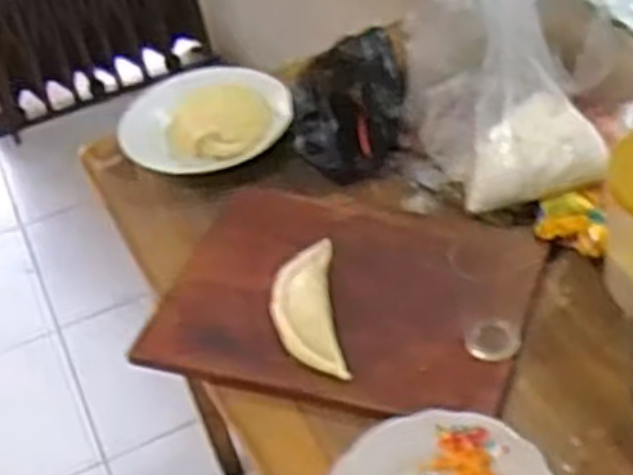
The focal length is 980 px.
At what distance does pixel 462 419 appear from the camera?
89.4 centimetres

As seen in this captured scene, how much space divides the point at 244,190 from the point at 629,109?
45.5cm

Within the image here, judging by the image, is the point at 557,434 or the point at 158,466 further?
the point at 158,466

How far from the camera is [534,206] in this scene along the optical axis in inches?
43.51

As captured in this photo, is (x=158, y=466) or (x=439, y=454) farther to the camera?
(x=158, y=466)

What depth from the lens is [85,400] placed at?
2003 mm

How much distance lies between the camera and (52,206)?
239.9cm

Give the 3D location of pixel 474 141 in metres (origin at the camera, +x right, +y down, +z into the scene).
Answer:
(0.177, -0.107, 1.101)

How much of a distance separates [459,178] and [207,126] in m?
0.336

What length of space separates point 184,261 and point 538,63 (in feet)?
1.502

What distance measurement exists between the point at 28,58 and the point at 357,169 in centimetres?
152.4

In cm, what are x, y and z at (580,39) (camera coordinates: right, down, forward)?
(30.2, -22.8, 112.3)

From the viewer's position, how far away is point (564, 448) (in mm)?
899

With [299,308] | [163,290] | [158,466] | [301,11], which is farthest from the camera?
[301,11]

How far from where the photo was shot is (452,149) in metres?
1.122

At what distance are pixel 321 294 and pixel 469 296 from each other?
156 millimetres

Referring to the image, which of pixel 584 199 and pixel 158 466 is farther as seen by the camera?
pixel 158 466

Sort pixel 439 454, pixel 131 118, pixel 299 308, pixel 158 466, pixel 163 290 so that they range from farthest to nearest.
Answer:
1. pixel 158 466
2. pixel 131 118
3. pixel 163 290
4. pixel 299 308
5. pixel 439 454

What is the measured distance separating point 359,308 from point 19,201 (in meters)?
1.560

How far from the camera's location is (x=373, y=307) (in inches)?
41.11

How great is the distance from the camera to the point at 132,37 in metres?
2.592

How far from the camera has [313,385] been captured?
3.219ft

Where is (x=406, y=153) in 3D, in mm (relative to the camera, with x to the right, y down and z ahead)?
(114, -104, 1234)
